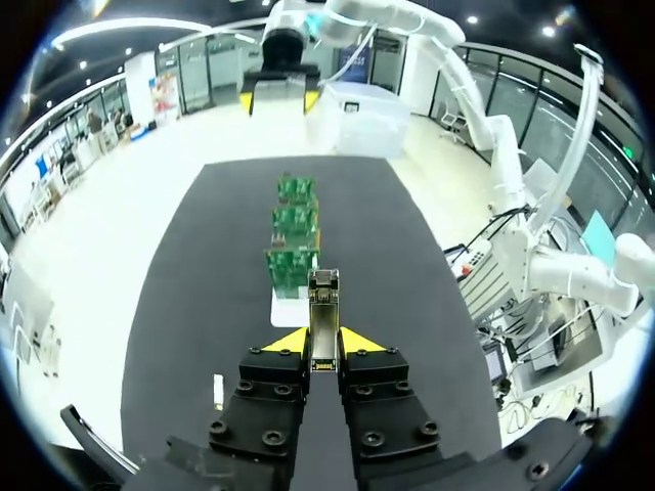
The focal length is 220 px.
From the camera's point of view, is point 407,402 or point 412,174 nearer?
point 407,402

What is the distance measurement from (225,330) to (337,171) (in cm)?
56.7

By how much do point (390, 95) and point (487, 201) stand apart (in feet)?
6.261

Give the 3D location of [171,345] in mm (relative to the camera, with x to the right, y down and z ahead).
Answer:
(-278, 169, 274)

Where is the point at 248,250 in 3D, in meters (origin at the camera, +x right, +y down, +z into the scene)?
(-0.171, 0.002, 0.429)

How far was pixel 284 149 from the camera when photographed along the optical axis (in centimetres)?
250.7

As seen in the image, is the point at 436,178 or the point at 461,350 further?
the point at 436,178

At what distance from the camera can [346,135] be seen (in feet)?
7.211

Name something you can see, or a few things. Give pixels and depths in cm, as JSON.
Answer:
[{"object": "module", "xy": [323, 317], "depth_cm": 10.4}]

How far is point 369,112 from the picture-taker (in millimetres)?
2015

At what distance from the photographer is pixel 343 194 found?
0.583m

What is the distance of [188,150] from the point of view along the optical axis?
257.4 cm

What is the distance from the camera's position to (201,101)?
12.358 ft

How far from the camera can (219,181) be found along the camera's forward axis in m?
0.601

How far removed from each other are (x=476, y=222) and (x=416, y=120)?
13.228 feet

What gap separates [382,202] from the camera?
57.7cm

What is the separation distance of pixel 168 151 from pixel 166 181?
1228 mm

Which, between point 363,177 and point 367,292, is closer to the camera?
point 367,292
